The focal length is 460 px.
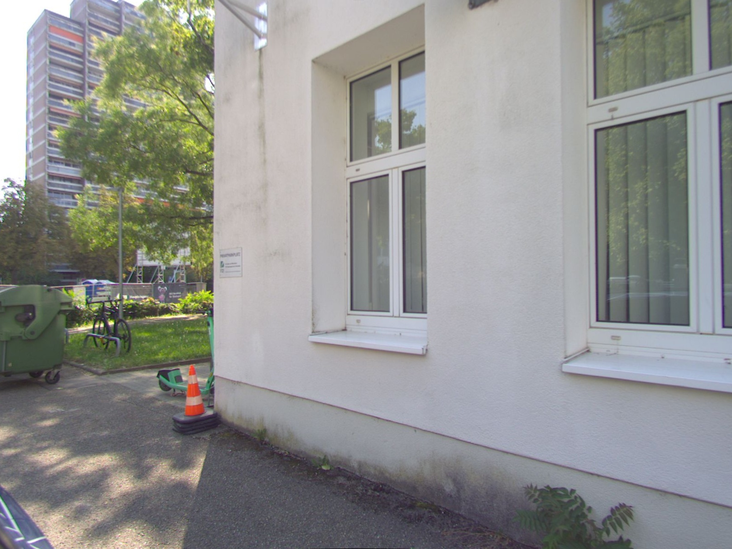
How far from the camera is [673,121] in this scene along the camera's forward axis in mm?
2889

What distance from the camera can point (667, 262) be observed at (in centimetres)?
289

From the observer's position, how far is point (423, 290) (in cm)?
391

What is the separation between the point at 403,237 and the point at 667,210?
1767 millimetres

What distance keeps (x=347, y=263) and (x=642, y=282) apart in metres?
2.20

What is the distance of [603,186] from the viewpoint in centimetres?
263

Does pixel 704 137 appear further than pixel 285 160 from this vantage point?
No

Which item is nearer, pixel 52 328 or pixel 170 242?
pixel 52 328

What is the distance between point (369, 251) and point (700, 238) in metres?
2.51

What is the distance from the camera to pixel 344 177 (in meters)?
4.05

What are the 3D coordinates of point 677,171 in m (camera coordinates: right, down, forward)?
(1.95, -0.63, 2.87)

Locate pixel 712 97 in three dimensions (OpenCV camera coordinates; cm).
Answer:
(178, -89, 237)

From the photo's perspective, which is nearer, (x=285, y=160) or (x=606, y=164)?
(x=606, y=164)

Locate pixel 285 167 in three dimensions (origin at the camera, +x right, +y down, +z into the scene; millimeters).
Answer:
(-706, -916, 4007)

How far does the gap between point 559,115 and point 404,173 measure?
1.89m

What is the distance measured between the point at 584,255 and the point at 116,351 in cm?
882

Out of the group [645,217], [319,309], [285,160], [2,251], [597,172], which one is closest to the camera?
[597,172]

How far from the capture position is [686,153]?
284 cm

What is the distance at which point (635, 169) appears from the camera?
2897 millimetres

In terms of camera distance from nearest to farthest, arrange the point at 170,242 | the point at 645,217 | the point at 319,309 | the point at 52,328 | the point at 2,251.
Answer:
the point at 645,217
the point at 319,309
the point at 52,328
the point at 170,242
the point at 2,251

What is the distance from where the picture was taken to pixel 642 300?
2.95 meters

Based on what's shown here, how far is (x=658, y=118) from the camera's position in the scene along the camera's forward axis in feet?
9.58

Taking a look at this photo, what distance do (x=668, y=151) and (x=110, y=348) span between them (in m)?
9.59
